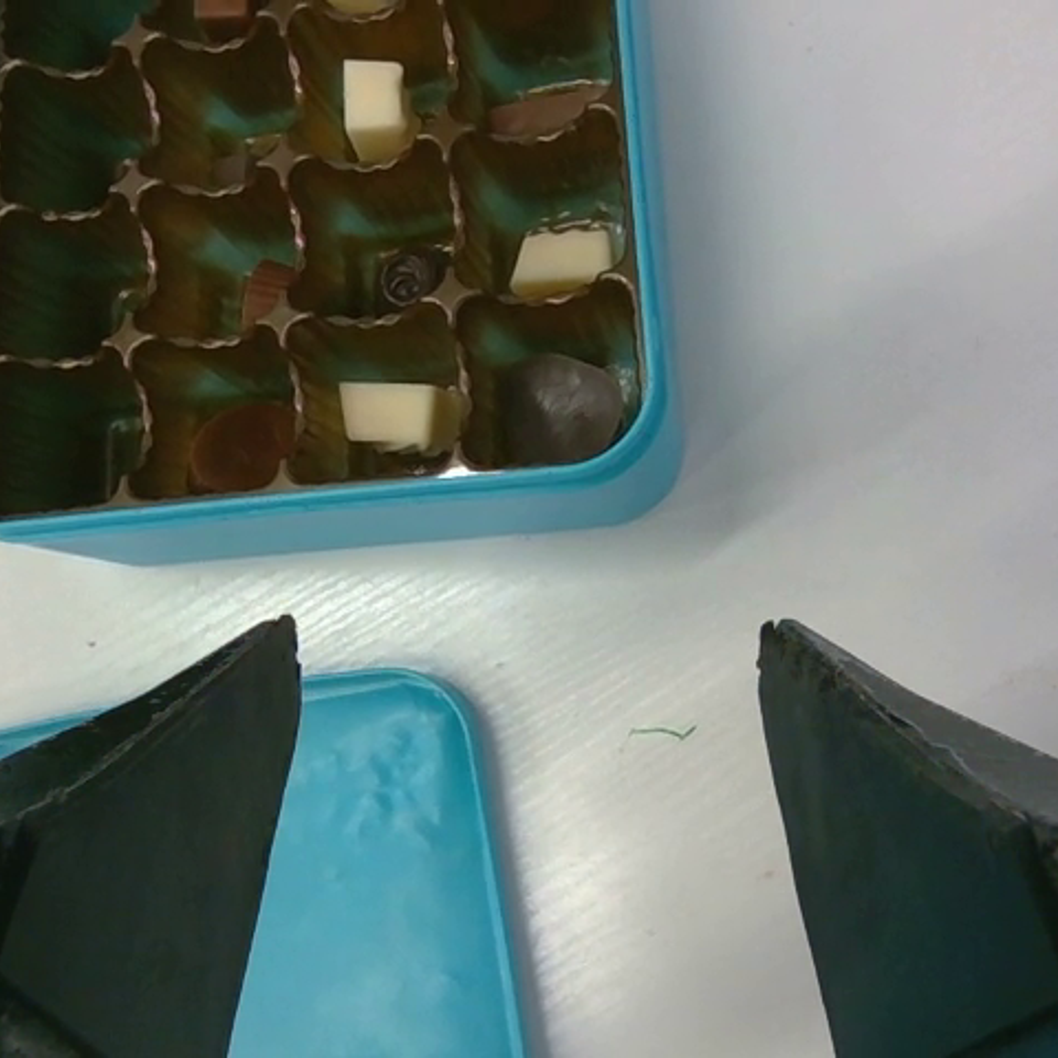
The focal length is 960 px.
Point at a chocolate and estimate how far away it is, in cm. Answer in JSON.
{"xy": [239, 450], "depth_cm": 25.6}
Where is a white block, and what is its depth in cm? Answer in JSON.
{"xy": [380, 131], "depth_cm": 25.1}
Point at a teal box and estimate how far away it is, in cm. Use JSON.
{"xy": [179, 247], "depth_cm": 25.5}
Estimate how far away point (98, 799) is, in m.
0.080
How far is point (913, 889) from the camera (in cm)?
9.0
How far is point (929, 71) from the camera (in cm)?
25.8
